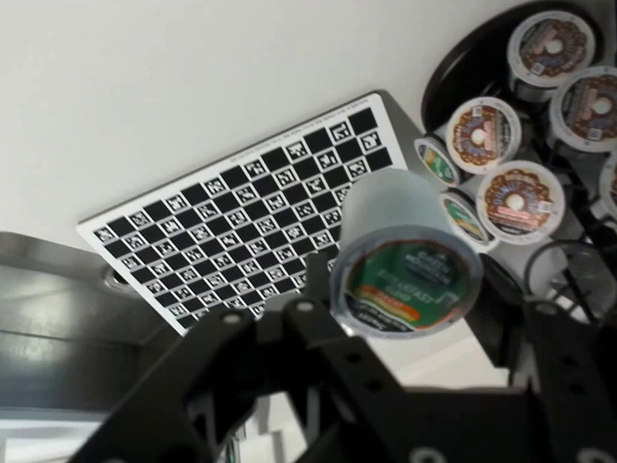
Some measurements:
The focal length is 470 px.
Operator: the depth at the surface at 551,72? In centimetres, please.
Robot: The camera is 29.7 cm from the surface at 551,72.
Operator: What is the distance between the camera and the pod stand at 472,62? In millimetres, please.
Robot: Maybe 345 mm.
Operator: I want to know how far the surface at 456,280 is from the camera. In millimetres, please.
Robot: I'd estimate 148 mm.
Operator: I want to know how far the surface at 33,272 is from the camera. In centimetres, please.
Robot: I'd estimate 78.1 cm.
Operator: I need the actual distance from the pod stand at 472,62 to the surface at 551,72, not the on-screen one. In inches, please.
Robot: The distance is about 2.5 in.
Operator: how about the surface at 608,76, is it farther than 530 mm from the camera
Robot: No.
